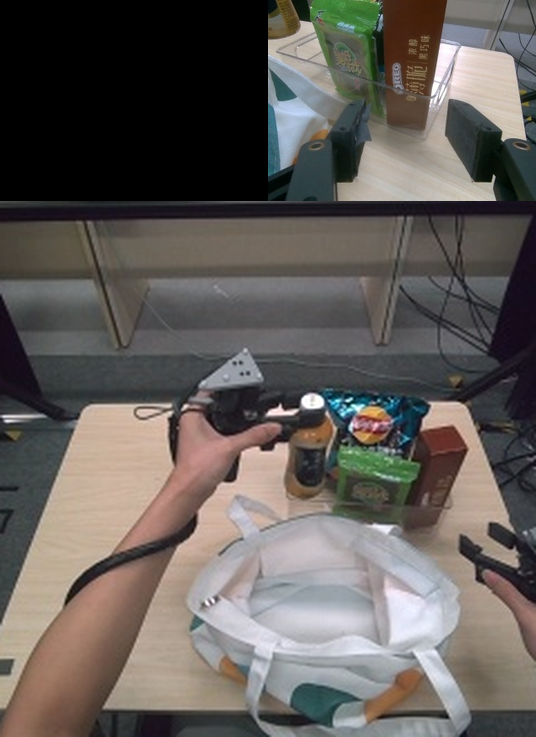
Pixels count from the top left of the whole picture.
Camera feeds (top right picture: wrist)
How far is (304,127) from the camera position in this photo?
0.187 meters

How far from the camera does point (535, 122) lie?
117.0cm

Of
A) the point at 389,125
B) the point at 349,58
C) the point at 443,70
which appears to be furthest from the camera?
the point at 443,70

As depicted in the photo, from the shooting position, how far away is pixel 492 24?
144.3 centimetres

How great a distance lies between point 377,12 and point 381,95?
3.82 inches

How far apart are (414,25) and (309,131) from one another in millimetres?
160

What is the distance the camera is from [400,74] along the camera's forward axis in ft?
0.653

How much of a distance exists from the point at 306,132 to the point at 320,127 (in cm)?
3.2

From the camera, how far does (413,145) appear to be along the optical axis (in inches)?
9.65

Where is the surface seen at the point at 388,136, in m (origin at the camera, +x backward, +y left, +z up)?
(-0.254, 0.020, -0.051)

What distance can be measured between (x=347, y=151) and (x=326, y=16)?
0.634ft

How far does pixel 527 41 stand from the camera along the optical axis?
194.7cm

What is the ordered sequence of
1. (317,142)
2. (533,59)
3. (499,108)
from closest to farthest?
(317,142) → (499,108) → (533,59)

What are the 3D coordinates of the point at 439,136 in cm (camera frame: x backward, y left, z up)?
(-25.7, -5.1, -5.1)

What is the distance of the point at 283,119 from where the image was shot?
175 millimetres

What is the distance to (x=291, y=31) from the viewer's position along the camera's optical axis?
0.222 m

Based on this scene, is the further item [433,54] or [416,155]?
[416,155]

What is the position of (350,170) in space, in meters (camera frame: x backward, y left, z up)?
(-0.071, 0.021, -0.028)

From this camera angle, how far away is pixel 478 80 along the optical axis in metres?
0.364

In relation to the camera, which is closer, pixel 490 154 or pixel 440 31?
pixel 490 154

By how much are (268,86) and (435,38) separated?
0.158 m

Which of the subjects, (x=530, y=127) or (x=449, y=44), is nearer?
(x=449, y=44)

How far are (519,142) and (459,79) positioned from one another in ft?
1.014
